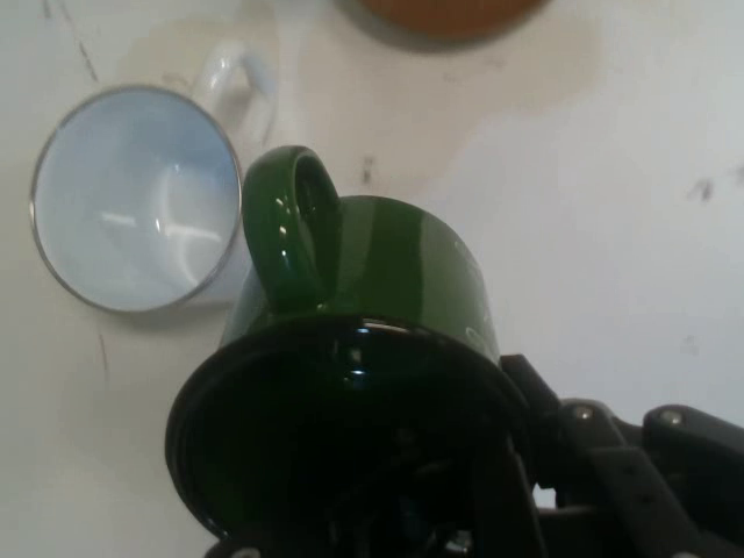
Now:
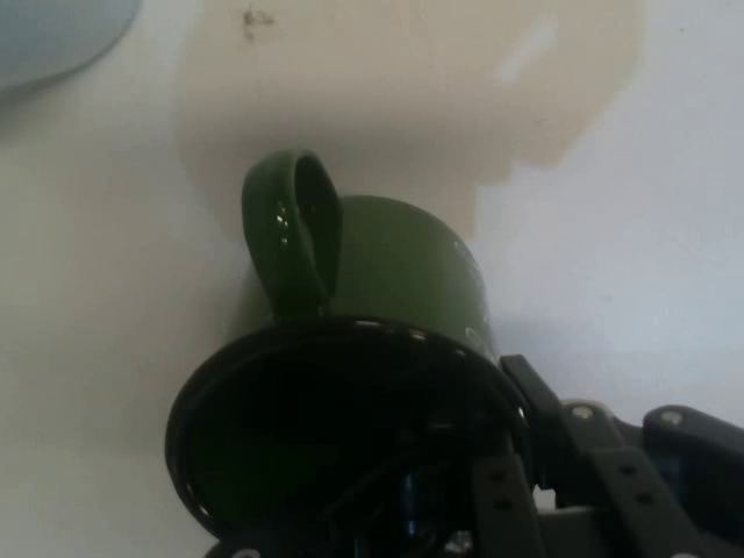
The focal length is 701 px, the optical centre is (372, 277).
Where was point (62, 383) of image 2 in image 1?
[158, 500]
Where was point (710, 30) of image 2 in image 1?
[595, 339]
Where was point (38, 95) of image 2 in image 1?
[210, 311]
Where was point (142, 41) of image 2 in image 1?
hidden
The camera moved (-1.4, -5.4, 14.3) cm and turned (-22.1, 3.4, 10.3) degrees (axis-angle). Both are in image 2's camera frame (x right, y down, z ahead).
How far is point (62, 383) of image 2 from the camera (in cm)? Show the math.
Match in image 1: (158, 500)
Lens distortion: small
Without the rotation = (158, 500) rotated by (22.1, -3.4, -10.3) degrees = (143, 262)
Parallax in y = 262 − 383 = -121 px
Pixels from centre = 262 − 277 = -15 px
Depth = (focal length × move down − pixels from centre × move ahead) / parallax = (701 × (-5.4) − (-15) × 14.3) / (-121) = (-3785.4 − (-214.5)) / (-121) = -3570.9 / (-121) = 29.5 cm
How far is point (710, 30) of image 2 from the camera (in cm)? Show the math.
Match in image 1: (595, 339)
Lens distortion: small
Without the rotation = (595, 339) rotated by (22.1, -3.4, -10.3) degrees = (543, 25)
Parallax in x = 543 − 710 = -167 px
Pixels from centre = 543 − 372 = 171 px
Depth = (focal length × move right − pixels from centre × move ahead) / parallax = (701 × (-1.4) − 171 × 14.3) / (-167) = (-981.4 − 2445.3) / (-167) = -3426.7 / (-167) = 20.5 cm
